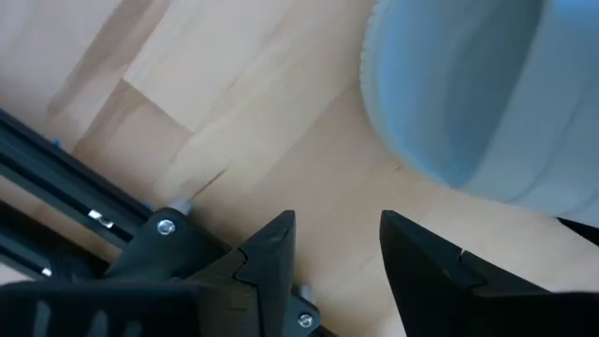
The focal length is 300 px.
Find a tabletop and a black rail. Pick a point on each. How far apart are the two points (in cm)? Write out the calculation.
Tabletop: pixel (234, 111), depth: about 17.4 cm
Black rail: pixel (65, 201), depth: about 16.4 cm
Gap across the image: about 10.4 cm
Depth gap = 17.4 - 16.4 = 1.0 cm
Total distance = sqrt(gap across the image^2 + depth gap^2) = sqrt(10.4^2 + 1.0^2) = 10.4 cm
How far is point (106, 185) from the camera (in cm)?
17.4
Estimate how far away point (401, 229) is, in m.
0.09
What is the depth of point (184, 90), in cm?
16.9
